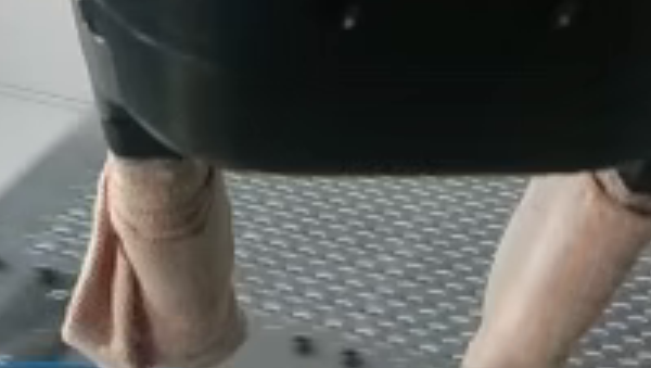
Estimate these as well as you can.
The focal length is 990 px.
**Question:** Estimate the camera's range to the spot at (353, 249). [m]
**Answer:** About 0.648 m

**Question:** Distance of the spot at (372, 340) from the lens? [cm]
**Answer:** About 57.8 cm

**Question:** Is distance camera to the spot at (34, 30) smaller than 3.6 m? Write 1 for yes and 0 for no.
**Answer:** 1

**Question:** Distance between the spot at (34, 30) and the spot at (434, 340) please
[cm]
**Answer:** About 160.6 cm

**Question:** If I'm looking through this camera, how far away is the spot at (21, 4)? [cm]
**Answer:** About 196.8 cm

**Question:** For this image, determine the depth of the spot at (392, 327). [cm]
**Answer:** About 58.8 cm

